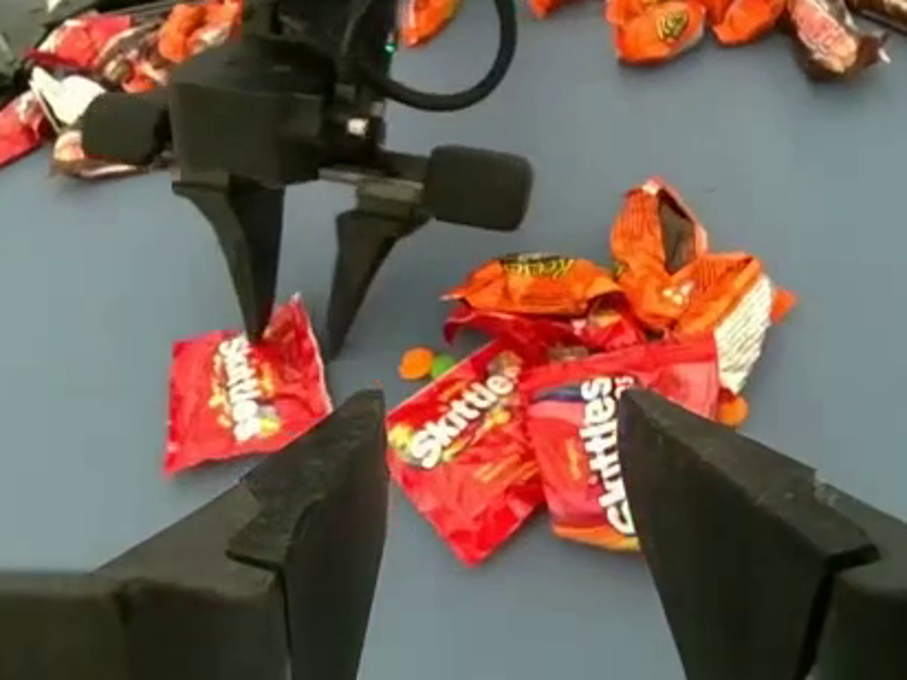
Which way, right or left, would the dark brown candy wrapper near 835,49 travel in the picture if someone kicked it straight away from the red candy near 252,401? right
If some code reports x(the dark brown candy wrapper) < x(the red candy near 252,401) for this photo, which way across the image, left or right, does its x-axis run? left
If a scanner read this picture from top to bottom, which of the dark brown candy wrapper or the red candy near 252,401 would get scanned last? the red candy
